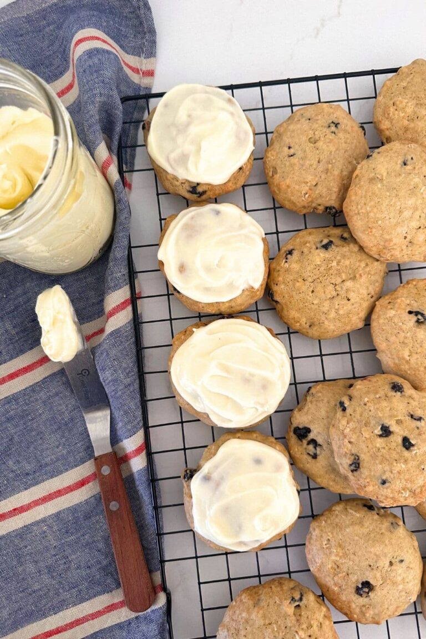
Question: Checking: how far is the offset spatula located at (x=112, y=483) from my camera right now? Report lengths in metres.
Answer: 0.521 metres

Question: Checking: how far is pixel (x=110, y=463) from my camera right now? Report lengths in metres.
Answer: 0.522 metres

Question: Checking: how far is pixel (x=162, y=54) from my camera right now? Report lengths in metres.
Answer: 0.556 metres

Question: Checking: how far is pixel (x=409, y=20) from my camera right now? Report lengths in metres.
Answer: 0.558 metres

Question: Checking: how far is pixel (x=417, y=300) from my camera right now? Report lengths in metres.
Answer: 0.513 metres

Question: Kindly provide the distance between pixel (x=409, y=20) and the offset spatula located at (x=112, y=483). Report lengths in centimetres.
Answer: 33.1 centimetres

